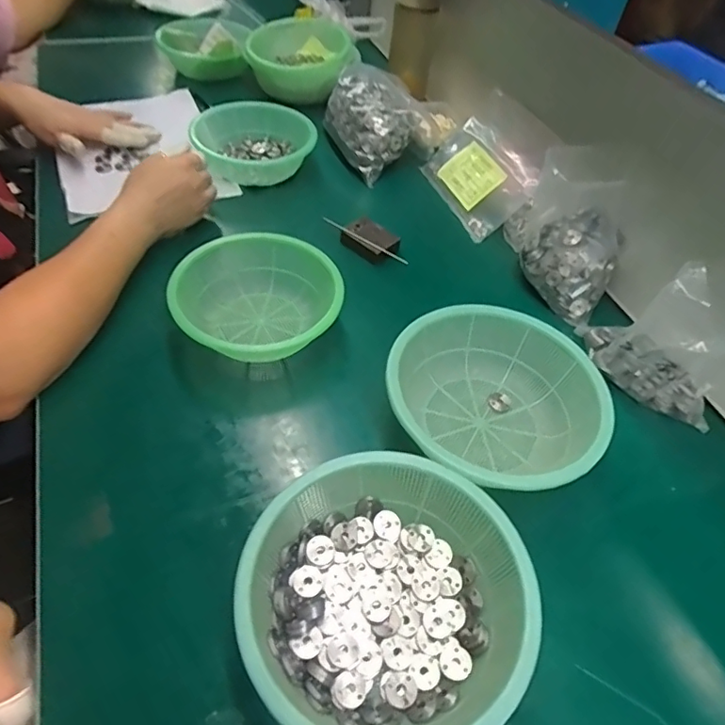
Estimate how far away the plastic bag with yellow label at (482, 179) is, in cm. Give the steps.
Edges: (443, 143), (511, 214)
Actual size ~ 13.4 cm
Size in pixels = sqrt((511 - 443)**2 + (214 - 143)**2) = 98 px
Focal length ~ 530 px
Depth = focal length * actual size / size in pixels = 530 * 13.4 / 98 = 72.5 cm
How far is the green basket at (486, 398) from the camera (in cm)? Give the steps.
Edges: (387, 396), (612, 396)
Actual size ~ 20.0 cm
Size in pixels = 612 - 387 = 225 px
Depth = focal length * actual size / size in pixels = 530 * 20.0 / 225 = 47.1 cm
